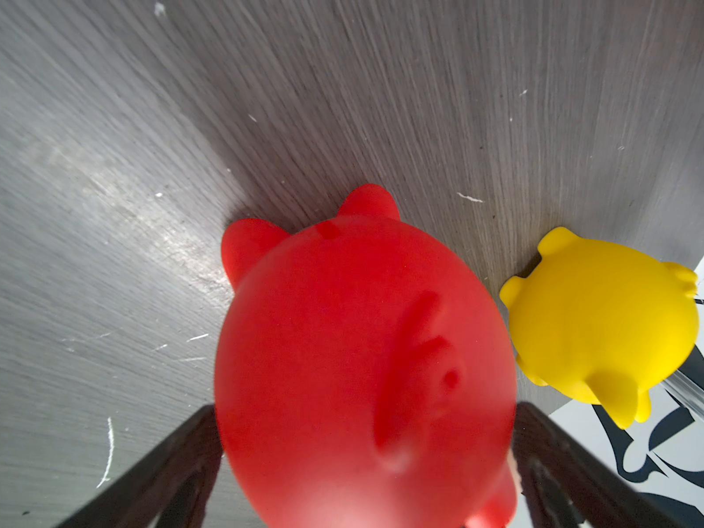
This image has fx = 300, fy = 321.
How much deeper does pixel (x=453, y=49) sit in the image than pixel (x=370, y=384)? Roughly 4.7 cm.
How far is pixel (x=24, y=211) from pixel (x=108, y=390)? Roughly 10.0 cm.
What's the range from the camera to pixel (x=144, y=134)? Roughly 10.1 cm.
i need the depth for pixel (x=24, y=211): Roughly 10.3 cm.
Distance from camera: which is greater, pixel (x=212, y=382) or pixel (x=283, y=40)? Pixel (x=212, y=382).
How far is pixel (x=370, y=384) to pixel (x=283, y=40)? Roughly 10.6 cm.
